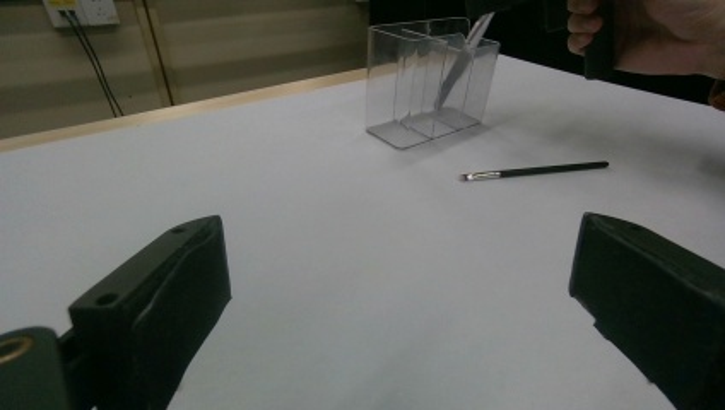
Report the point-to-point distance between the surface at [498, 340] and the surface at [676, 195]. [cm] roughly 24.0cm
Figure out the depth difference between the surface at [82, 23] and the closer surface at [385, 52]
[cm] roughly 78.7cm
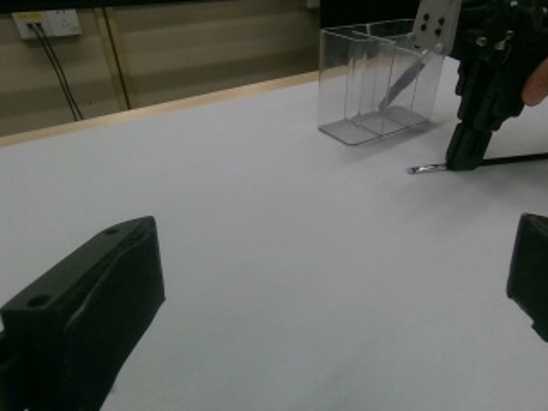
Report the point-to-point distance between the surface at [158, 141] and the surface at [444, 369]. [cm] roughly 32.7cm
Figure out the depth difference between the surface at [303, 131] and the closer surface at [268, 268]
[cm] roughly 16.7cm
